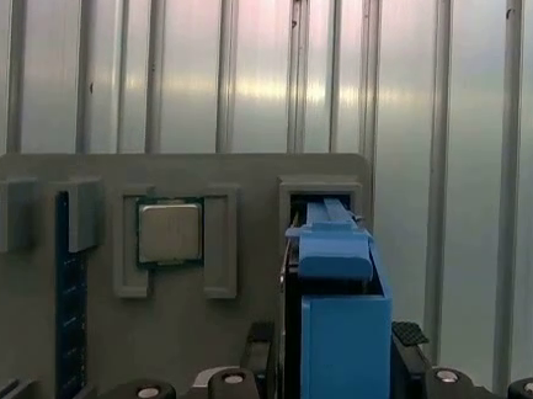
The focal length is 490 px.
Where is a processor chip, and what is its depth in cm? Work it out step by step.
Location: (170, 233)
Edges: (138, 232), (201, 232)
Span in the image = 201 - 138 = 63 px
Physical span ≈ 3.2 cm
Distance = focal length · physical span / span in the image = 490 · 3.2 / 63 = 24.9 cm
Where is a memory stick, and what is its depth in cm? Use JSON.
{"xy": [64, 309], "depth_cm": 24.5}
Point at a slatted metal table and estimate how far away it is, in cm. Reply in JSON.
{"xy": [501, 161], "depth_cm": 27.3}
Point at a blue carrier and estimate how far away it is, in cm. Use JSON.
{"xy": [341, 320], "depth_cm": 11.2}
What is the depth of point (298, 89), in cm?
27.7
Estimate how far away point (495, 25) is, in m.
0.273
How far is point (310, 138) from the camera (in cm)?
27.3
